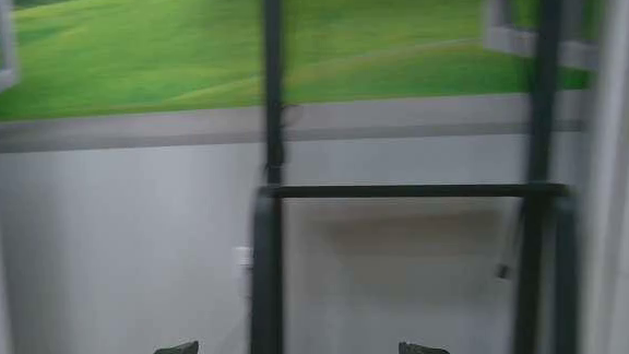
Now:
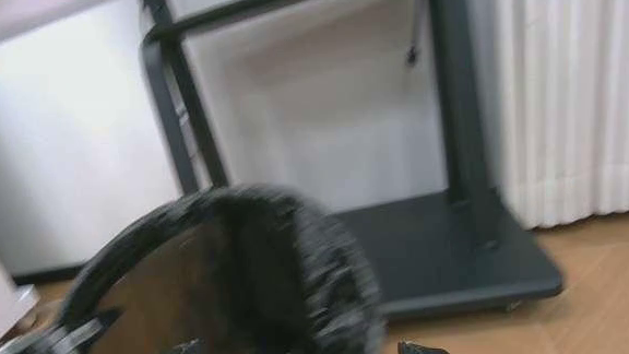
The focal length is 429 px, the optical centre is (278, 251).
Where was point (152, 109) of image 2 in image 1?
[224, 245]
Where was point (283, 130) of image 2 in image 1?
[348, 299]
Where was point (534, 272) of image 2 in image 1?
out of view
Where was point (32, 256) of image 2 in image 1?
[37, 349]
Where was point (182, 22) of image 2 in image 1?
[312, 190]
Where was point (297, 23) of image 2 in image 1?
[389, 209]
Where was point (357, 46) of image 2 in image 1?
[441, 244]
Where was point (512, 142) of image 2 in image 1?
out of view
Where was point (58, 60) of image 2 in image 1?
[152, 178]
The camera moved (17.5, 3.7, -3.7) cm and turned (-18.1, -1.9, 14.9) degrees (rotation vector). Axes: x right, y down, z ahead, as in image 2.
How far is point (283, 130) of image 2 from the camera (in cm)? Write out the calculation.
Match in image 1: (348, 299)
Lens distortion: small
Corrected for the turn = (348, 299) rotated by (18.1, 1.9, -14.9) degrees = (357, 141)
Shift in x = 357 - 283 = 74 px
Pixels from centre = 357 - 278 = 79 px
Depth = (focal length * move right - pixels from centre * move ahead) / shift = (429 * 17.5 - 79 * (-3.7)) / 74 = (7507.5 - (-292.3)) / 74 = 7799.8 / 74 = 105.4 cm
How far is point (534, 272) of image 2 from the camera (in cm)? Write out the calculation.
Match in image 1: out of view, so can't triangulate
Depth: about 68.5 cm
